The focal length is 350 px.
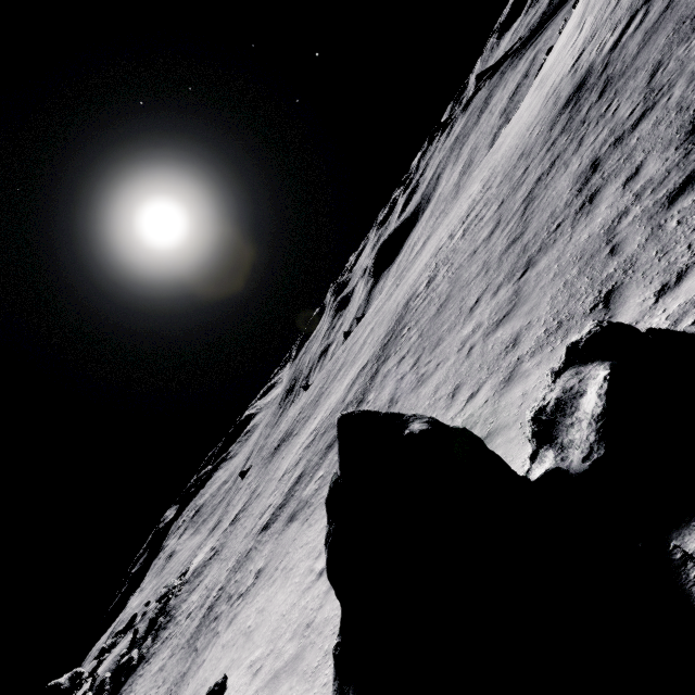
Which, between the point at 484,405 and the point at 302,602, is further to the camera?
the point at 302,602

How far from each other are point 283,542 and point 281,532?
153 centimetres

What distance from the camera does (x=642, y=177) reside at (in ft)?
23.5

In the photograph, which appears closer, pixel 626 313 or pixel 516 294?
pixel 626 313

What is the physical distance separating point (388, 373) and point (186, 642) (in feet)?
66.8

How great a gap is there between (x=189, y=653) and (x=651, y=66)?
2990cm

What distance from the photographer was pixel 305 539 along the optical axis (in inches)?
472

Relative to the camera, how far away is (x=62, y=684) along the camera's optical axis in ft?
117

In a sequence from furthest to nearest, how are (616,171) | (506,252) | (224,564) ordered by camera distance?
(224,564) → (506,252) → (616,171)

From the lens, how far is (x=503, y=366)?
25.5 feet

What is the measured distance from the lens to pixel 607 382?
3574mm

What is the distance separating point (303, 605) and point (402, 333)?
13.4 meters

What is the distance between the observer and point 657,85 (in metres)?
8.58

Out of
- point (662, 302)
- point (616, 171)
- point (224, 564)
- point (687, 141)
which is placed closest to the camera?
point (662, 302)

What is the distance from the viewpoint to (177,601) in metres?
32.1

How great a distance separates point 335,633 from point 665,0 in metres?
19.3

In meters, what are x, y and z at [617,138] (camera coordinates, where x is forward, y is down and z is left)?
(9.02, -5.43, -7.01)

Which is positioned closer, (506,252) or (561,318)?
(561,318)

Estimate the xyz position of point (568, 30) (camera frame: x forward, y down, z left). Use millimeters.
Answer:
(23281, -21208, -14805)

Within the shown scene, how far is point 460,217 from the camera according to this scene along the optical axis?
22781mm

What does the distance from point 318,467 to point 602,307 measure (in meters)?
15.1

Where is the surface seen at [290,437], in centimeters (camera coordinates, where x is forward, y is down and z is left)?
(3834, 989, 629)

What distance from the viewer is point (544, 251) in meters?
9.28
